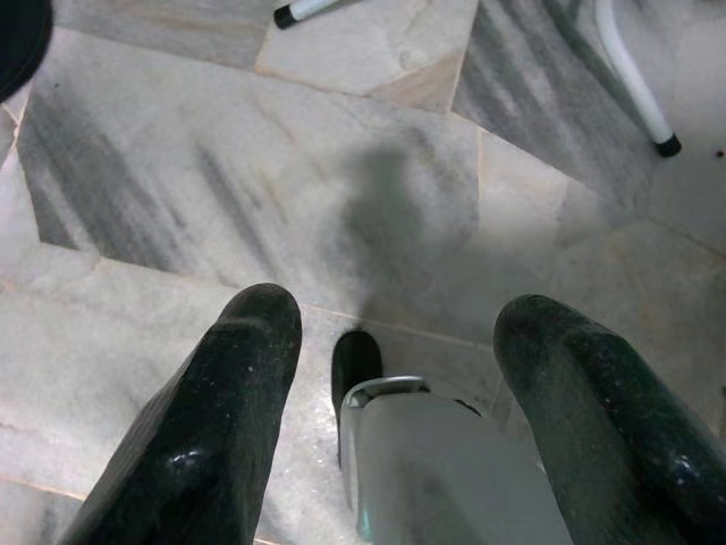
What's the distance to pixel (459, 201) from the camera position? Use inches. The camera is 26.5 in from pixel (459, 201).
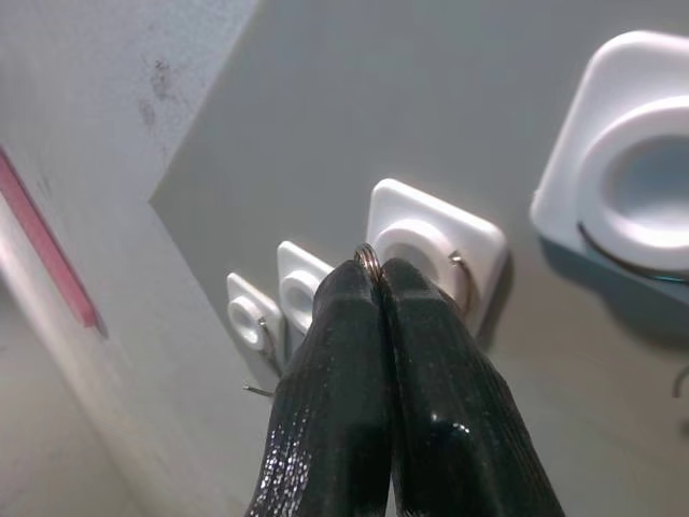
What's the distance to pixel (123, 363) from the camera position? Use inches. The camera is 23.4 in from pixel (123, 363).
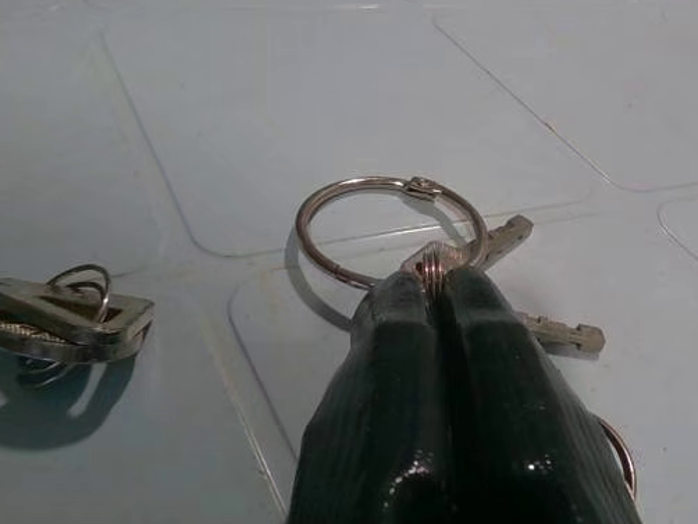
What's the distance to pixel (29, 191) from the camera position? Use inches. The camera is 5.0 in from pixel (29, 191).
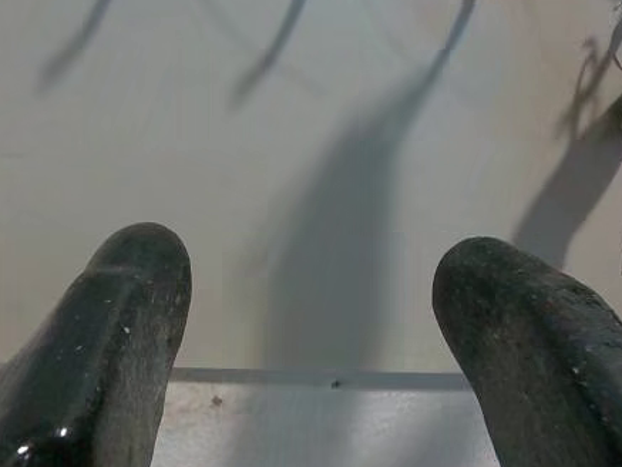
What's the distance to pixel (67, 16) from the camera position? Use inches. The camera is 7.6 in from pixel (67, 16).
